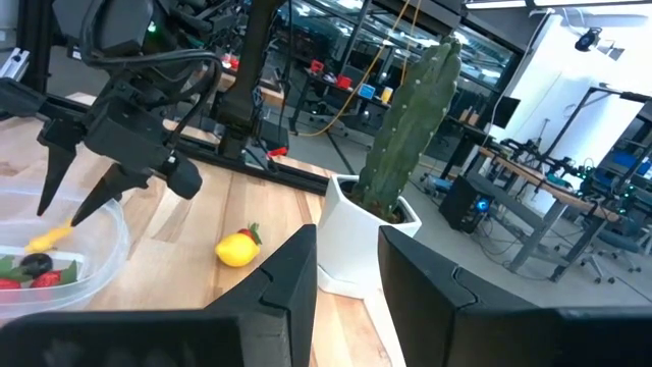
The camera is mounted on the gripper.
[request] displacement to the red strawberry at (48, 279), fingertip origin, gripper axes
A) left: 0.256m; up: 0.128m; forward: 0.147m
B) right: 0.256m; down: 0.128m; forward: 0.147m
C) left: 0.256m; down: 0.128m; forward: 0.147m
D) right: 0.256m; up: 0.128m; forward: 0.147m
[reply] C) left: 0.256m; down: 0.128m; forward: 0.147m
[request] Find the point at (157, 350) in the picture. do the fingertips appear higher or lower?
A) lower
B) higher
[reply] B) higher
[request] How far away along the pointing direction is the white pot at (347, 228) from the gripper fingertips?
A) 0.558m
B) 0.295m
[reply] B) 0.295m
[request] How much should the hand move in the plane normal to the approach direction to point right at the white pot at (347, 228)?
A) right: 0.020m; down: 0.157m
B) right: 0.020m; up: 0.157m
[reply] A) right: 0.020m; down: 0.157m
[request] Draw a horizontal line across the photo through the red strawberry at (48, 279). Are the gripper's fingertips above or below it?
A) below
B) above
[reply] B) above
